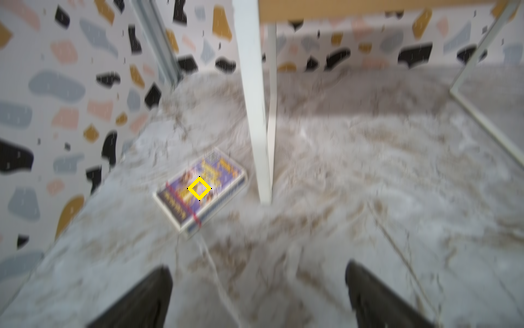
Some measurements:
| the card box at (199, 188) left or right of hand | left |
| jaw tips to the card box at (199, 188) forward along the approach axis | 10 centimetres |
